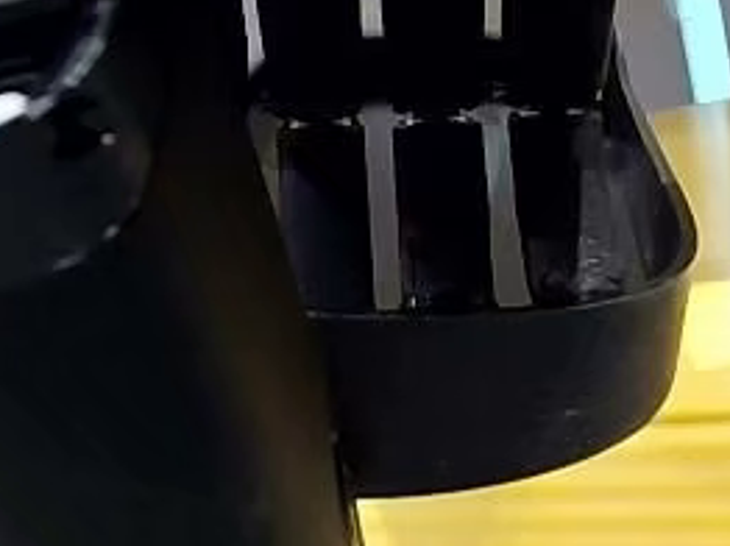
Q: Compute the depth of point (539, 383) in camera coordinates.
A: About 3.6 inches.
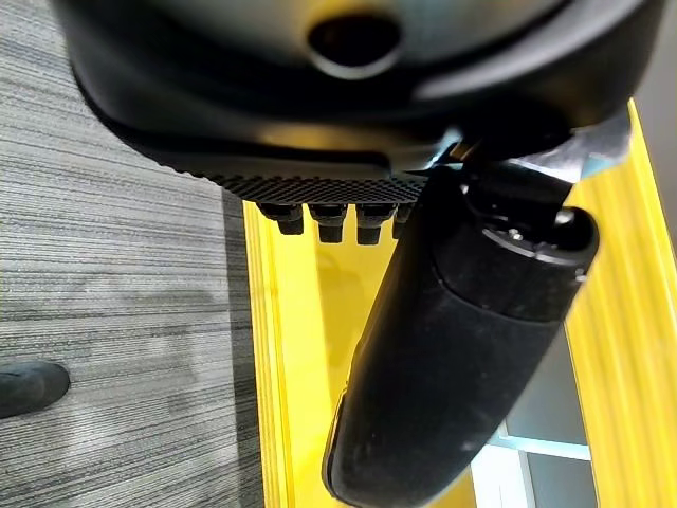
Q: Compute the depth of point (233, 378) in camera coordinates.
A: About 21.9 inches.
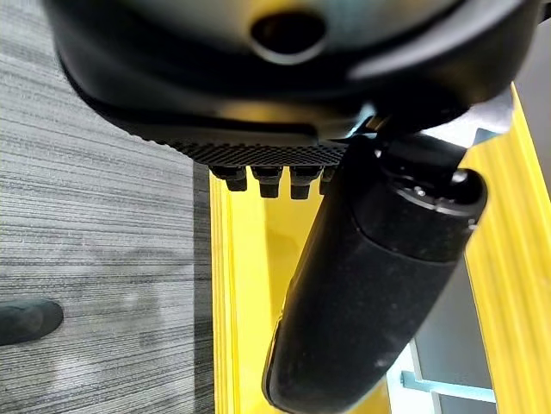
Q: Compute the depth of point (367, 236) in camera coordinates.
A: About 2.5 inches.
